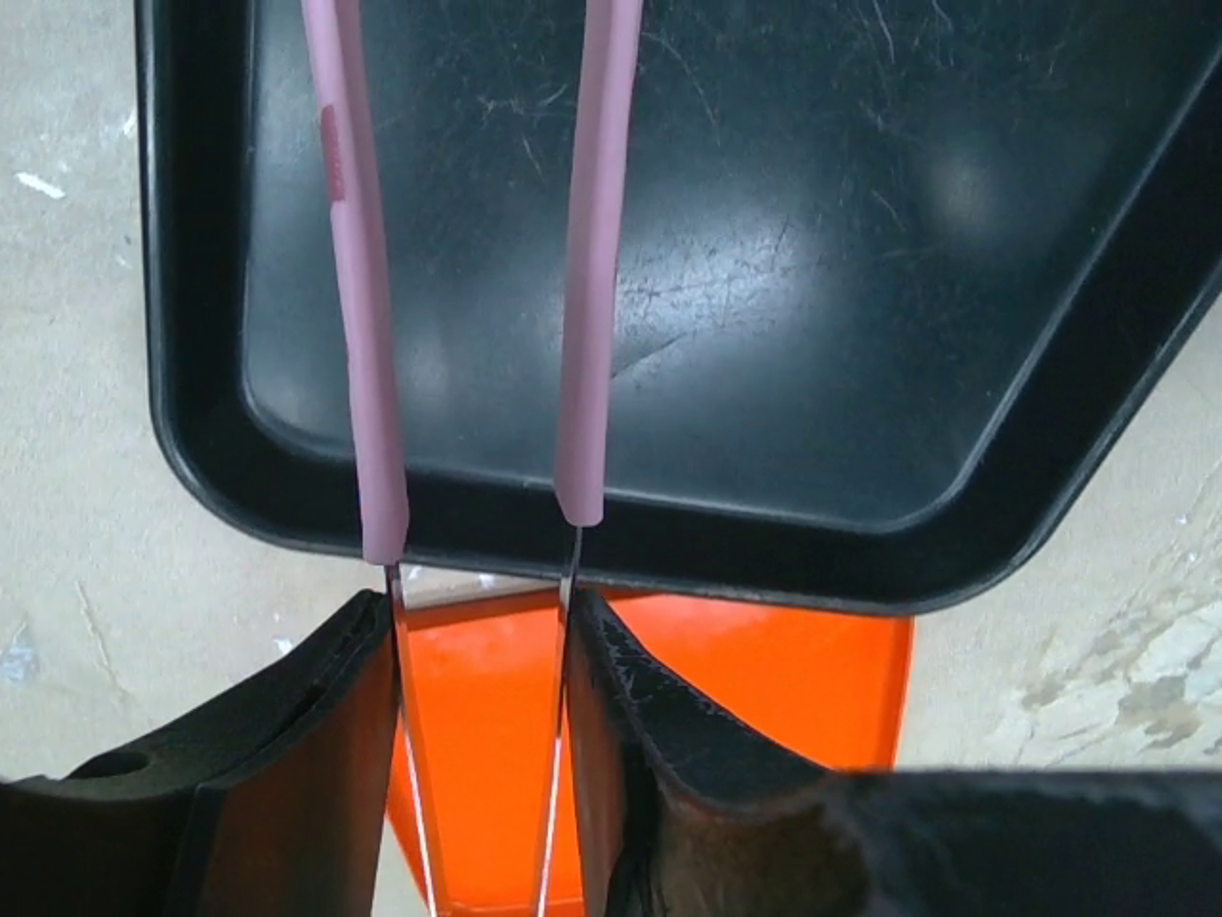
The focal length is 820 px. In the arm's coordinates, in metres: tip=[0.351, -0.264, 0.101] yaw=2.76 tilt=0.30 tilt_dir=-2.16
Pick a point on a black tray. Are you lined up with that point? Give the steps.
Black tray: at (955, 190)
Going straight down, the gripper lands at: (476, 398)
Gap right in the picture: about 0.117 m
Gap up in the picture: about 0.055 m
Picture right, in the arm's axes = (cos(yaw), sin(yaw)) = (cos(2.76), sin(2.76)) = (-0.928, 0.372)
Picture up, in the arm's axes = (-sin(yaw), cos(yaw)) = (-0.372, -0.928)
Move = gap right * picture right + gap up * picture up = 0.117 * (-0.928, 0.372) + 0.055 * (-0.372, -0.928) = (-0.129, -0.008) m
Target = tip + move = (0.351, -0.264) + (-0.129, -0.008) = (0.222, -0.272) m
Length of the move = sqrt((-0.129)^2 + (-0.008)^2) = 0.129 m
Lined up (within 0.02 m)? 0.129 >= 0.02, so no
